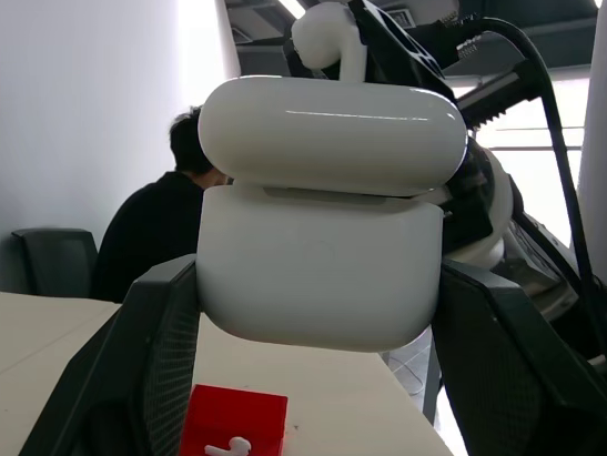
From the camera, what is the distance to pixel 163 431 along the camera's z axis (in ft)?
0.219

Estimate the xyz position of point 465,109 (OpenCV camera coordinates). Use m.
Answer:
(0.058, -0.043, 0.161)

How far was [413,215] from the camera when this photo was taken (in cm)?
8.8

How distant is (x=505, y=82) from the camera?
6.32 inches

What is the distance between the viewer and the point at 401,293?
0.086 meters

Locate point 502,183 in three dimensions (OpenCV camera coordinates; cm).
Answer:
(9.0, -2.0, 20.2)

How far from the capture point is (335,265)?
87 mm

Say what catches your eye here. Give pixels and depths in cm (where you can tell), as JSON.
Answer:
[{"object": "red tray", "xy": [264, 408], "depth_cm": 32.6}, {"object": "person", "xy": [153, 242]}, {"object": "case", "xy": [319, 230], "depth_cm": 8.8}]

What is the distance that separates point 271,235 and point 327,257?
12mm

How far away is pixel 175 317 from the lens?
0.075 m

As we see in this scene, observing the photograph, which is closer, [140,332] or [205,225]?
[140,332]

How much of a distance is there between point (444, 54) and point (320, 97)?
122 mm

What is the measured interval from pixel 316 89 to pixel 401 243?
0.034 meters

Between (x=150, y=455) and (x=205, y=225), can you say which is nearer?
(x=150, y=455)

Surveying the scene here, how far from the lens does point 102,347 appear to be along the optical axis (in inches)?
2.53

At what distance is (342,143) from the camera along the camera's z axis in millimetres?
79

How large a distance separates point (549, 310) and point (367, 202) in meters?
0.207
